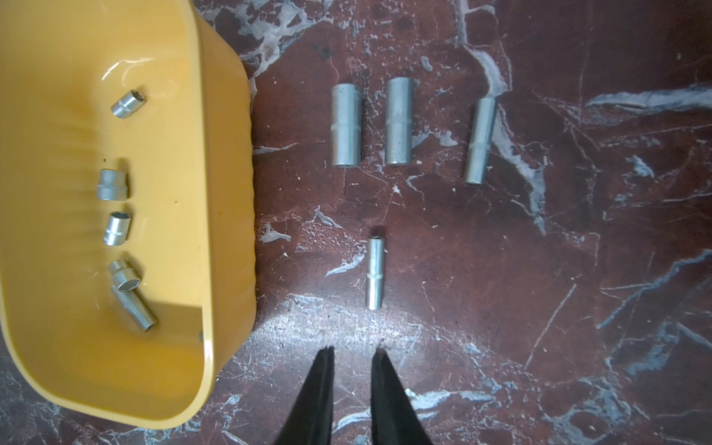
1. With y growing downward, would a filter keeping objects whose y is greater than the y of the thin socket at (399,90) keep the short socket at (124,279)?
yes
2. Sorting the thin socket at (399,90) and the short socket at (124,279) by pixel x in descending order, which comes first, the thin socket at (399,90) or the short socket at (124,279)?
the thin socket
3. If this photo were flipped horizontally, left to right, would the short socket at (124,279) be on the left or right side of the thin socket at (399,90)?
right
